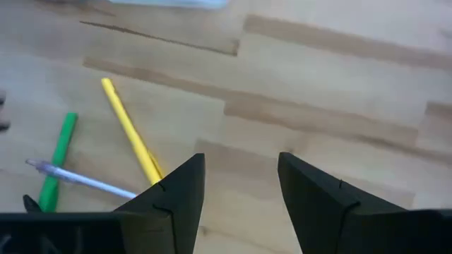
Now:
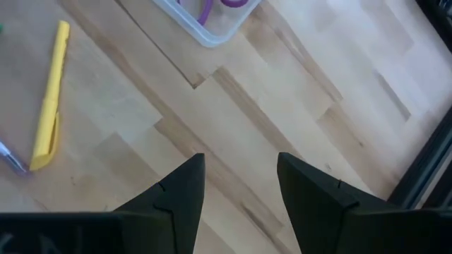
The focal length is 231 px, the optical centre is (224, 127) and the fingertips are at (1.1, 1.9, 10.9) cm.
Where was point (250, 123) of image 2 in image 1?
[312, 49]
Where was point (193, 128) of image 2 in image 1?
[260, 93]
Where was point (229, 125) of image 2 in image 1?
[292, 67]
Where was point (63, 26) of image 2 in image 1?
[106, 82]
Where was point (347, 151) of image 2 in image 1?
out of view
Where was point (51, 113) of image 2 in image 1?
[145, 154]
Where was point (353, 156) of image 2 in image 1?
out of view
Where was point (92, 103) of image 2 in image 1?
[165, 127]
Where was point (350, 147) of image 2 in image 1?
out of view
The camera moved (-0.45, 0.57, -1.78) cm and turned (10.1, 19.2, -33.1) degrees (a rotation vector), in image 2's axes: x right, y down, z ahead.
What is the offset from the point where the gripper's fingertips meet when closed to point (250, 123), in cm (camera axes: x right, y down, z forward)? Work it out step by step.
In image 1: (312, 49)
Lens distortion: small
Corrected for the turn = (312, 49) rotated by (-10.1, -19.2, 33.1) degrees = (247, 128)
Shift in y = 128 − 123 = 5 px, too small to triangulate
Estimated depth ≈ 26.5 cm
Right of the camera = (x − centre x) × depth ÷ focal length = (250 − 224) × 26.5 ÷ 231 = 3.0 cm
Down from the camera = (y − centre y) × depth ÷ focal length = (123 − 127) × 26.5 ÷ 231 = -0.5 cm
Offset = (right, down, depth) − fingertips = (3.0, -0.5, 26.5) − (1.1, 1.9, 10.9) = (1.9, -2.4, 15.6) cm
Would closing now pinch that exact spot? no
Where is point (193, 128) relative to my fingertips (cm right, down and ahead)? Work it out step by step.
In image 1: (260, 93)
Lens distortion: small
Corrected for the turn = (260, 93) rotated by (-10.1, -19.2, 33.1) degrees = (187, 135)
Shift in y = 135 − 128 = 7 px, too small to triangulate
Estimated depth ≈ 24.7 cm
Right of the camera = (x − centre x) × depth ÷ focal length = (193 − 224) × 24.7 ÷ 231 = -3.3 cm
Down from the camera = (y − centre y) × depth ÷ focal length = (128 − 127) × 24.7 ÷ 231 = 0.1 cm
Offset = (right, down, depth) − fingertips = (-3.3, 0.1, 24.7) − (1.1, 1.9, 10.9) = (-4.4, -1.8, 13.8) cm
Would closing now pinch that exact spot? no
